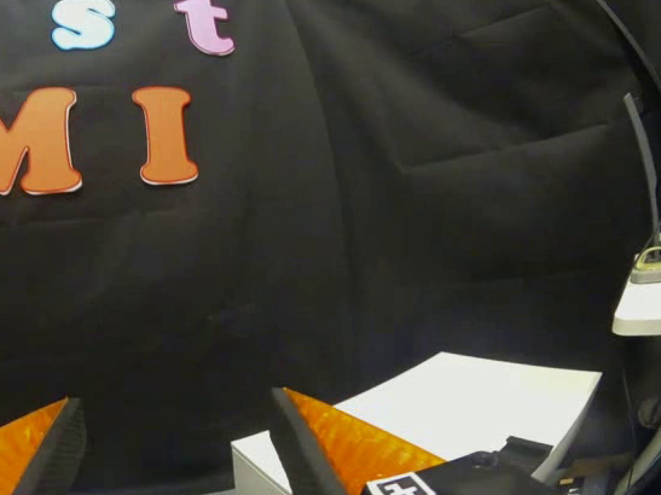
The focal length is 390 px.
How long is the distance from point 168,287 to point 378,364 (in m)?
0.88

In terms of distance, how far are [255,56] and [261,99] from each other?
20.8 centimetres

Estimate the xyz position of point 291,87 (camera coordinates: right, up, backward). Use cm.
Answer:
(-10.3, 68.5, -136.2)

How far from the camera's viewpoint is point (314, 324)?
1428 millimetres

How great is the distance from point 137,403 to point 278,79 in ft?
4.69

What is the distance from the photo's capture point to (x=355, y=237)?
1476 millimetres

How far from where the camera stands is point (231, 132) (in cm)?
121.0

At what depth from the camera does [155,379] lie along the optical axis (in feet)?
3.66

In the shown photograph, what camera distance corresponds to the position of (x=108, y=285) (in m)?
1.00

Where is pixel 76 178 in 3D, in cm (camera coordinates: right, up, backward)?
(-69.7, 22.9, -90.5)

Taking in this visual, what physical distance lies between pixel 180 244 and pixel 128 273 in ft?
0.63

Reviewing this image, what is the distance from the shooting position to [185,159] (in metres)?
1.12

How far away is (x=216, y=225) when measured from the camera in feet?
3.92

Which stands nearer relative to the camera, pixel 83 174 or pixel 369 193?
pixel 83 174

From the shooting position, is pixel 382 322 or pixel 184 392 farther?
pixel 382 322

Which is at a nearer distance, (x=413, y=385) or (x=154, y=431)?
(x=413, y=385)

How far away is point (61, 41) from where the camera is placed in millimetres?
827
